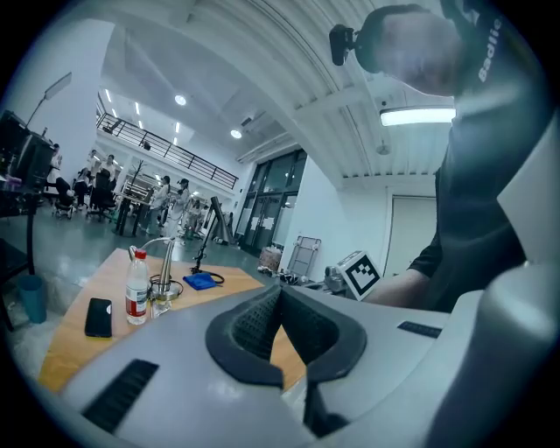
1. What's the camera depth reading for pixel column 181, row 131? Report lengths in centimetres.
374 cm
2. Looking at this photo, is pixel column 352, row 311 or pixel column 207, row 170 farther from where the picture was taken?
pixel column 207, row 170
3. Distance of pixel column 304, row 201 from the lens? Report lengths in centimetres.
349 cm
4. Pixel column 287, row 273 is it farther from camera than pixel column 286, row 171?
nope
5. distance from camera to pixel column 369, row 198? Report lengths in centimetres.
251 cm
